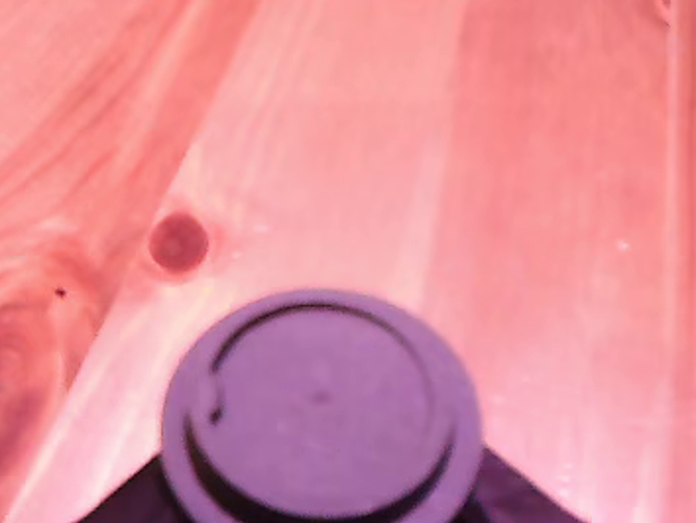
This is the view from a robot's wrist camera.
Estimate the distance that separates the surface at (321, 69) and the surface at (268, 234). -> Approximately 1.9 in.
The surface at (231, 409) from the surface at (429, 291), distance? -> Approximately 2.7 in.
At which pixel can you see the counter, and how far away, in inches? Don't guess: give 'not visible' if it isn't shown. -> (42, 50), 7.5 in
